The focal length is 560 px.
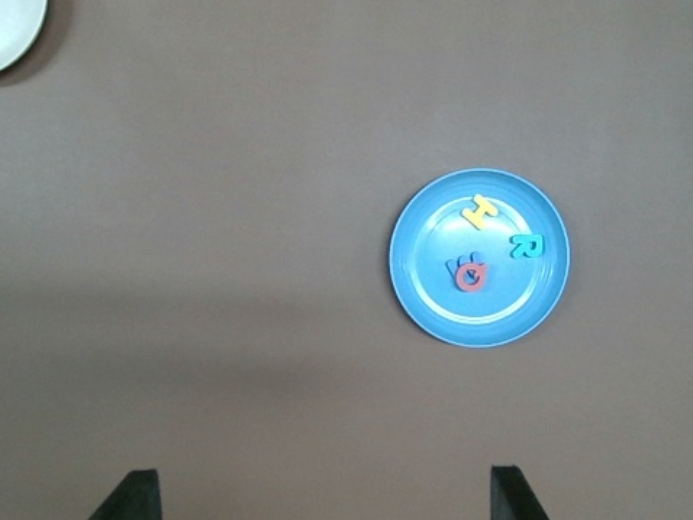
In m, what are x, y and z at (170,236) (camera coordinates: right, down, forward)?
(-0.201, -0.026, 0.649)

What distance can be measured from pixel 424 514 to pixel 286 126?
0.481m

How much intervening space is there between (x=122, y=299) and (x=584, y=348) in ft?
1.766

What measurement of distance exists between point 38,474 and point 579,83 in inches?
30.59

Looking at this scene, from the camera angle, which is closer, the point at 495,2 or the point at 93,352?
the point at 495,2

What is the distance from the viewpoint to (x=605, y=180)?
625 millimetres

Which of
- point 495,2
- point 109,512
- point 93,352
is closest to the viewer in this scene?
point 109,512

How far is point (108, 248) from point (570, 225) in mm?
530

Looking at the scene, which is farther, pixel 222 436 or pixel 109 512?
pixel 222 436

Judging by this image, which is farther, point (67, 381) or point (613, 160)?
point (67, 381)

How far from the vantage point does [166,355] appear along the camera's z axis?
25.88 inches

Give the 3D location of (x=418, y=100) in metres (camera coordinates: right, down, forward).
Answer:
(0.081, -0.179, 0.630)

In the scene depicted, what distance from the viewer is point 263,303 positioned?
25.55 inches

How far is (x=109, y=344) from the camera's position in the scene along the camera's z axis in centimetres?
65.9

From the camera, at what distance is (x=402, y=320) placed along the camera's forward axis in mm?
643

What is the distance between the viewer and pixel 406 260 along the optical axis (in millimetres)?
629

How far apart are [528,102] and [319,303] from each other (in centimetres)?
32.7

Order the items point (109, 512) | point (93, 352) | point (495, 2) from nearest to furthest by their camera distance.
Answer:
point (109, 512) → point (495, 2) → point (93, 352)

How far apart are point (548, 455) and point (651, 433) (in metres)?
0.123

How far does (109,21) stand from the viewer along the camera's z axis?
0.638 metres

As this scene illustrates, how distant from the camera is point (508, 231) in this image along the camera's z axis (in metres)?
0.627

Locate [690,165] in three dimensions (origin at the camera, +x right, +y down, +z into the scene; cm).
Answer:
(39.0, -10.7, 62.0)

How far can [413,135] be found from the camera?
63.2cm
